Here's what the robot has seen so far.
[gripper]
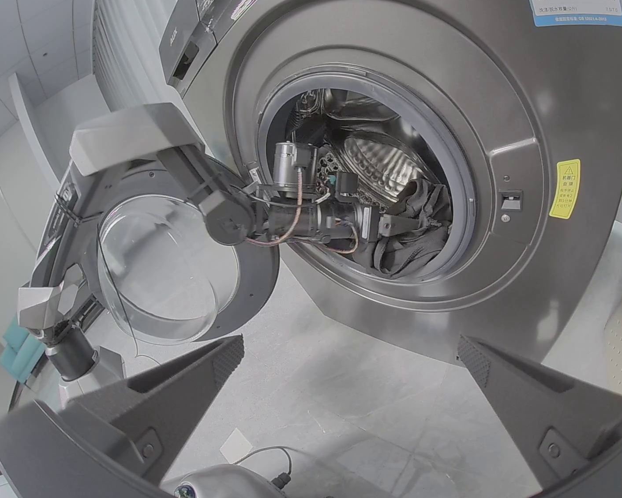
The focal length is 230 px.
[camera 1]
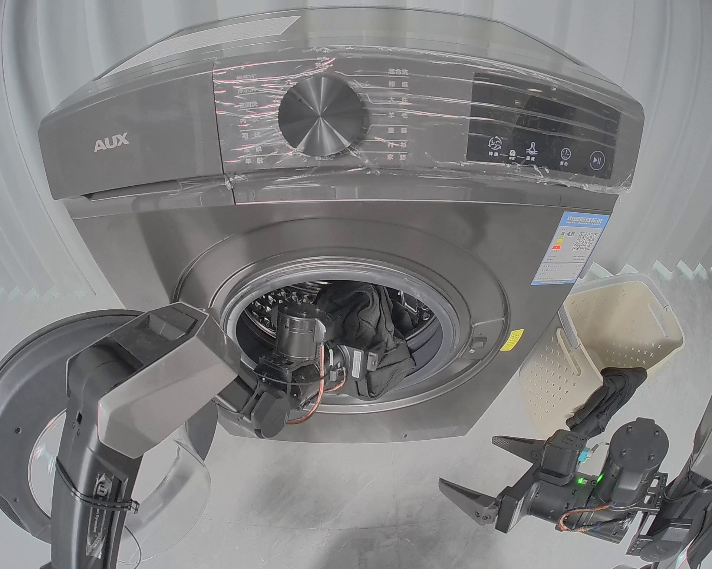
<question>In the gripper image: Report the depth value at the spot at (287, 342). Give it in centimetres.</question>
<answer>75.9 centimetres.</answer>
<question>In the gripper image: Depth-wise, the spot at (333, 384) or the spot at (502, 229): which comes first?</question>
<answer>The spot at (502, 229), I think.</answer>
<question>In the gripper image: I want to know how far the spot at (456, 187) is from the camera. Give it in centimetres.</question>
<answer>17.9 centimetres, roughly.</answer>
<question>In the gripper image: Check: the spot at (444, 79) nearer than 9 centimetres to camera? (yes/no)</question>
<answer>no</answer>
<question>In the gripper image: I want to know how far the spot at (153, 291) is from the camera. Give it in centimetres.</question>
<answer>About 46.4 centimetres from the camera.</answer>
